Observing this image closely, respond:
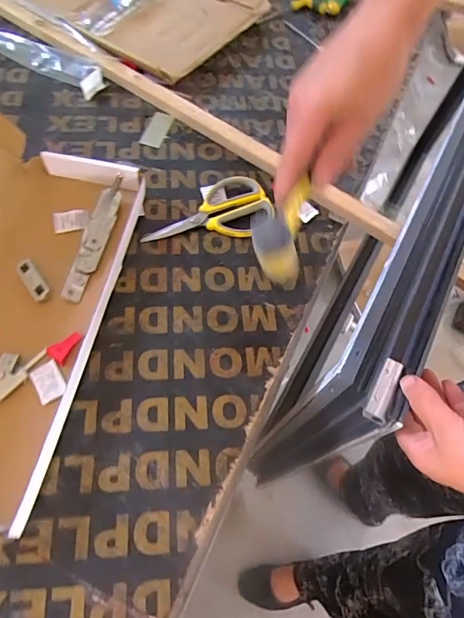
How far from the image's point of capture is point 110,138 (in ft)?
1.966

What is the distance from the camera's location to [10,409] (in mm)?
398

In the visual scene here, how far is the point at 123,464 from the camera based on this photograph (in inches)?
15.38

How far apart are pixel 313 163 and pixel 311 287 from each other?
0.201m

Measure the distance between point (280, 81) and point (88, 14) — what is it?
0.330 metres

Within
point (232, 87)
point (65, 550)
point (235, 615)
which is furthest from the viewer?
point (235, 615)

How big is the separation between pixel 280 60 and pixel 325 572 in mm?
1009

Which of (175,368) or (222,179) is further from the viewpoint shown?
(222,179)

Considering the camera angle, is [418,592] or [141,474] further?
[418,592]

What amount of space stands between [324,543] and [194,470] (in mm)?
884

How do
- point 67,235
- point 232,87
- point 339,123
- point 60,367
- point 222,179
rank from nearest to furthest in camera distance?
point 339,123
point 60,367
point 67,235
point 222,179
point 232,87

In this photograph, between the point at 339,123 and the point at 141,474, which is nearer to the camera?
the point at 339,123

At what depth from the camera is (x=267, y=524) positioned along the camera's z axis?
1.105m

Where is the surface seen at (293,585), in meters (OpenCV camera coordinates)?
(0.144, 0.656, 0.982)

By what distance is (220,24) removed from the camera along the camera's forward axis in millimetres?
754

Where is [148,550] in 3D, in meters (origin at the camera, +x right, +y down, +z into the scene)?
(-0.073, 0.211, 0.358)

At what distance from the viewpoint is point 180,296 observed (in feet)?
1.594

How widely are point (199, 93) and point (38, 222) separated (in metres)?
0.329

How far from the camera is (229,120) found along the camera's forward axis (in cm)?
63.5

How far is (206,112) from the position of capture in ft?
2.055

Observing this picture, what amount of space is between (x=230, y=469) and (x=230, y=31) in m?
0.718

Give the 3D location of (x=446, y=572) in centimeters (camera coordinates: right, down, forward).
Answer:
(25.8, 31.8, 50.3)

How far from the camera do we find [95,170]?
52.9 cm
